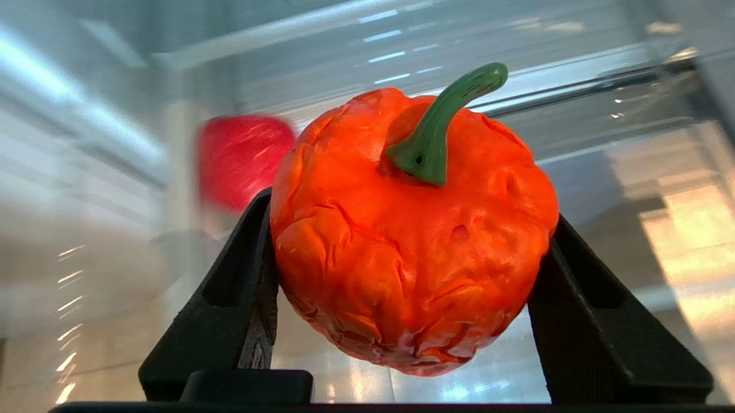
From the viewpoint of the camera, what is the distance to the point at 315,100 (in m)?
0.36

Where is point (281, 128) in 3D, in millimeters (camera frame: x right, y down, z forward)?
(-66, -59, 283)

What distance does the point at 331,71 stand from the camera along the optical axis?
0.36 metres

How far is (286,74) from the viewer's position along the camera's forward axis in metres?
0.36

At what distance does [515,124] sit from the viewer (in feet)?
1.25

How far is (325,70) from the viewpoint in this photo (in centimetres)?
35.7

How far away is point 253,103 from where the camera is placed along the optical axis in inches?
14.11

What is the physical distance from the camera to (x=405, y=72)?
13.86 inches

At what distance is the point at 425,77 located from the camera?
0.35 metres

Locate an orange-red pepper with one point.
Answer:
[410, 229]
